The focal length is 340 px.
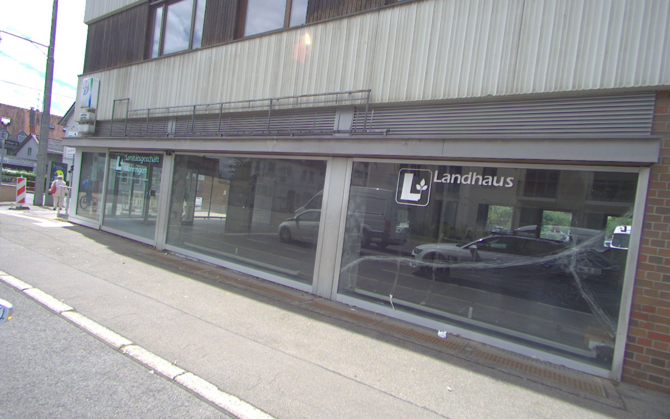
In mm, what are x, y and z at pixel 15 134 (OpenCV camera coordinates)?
(-56346, -14244, 60365)

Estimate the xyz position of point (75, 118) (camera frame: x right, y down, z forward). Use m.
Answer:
(-31.55, -11.68, 41.63)

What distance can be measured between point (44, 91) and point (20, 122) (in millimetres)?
60465

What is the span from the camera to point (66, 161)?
138ft

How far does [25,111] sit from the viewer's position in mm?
64410

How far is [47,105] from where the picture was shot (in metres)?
19.3

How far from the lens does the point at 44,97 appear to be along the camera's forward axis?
63.2 ft

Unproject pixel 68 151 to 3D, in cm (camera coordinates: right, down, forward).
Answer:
(-3269, -796, 4194)

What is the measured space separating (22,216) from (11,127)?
6918 centimetres

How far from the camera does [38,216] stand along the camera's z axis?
1220 cm

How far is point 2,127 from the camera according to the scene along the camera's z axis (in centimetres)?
5987

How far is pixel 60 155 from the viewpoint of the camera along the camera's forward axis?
42495 millimetres

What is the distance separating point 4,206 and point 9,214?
5.84 meters

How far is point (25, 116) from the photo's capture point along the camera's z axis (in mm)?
63620

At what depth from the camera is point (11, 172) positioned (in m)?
33.8
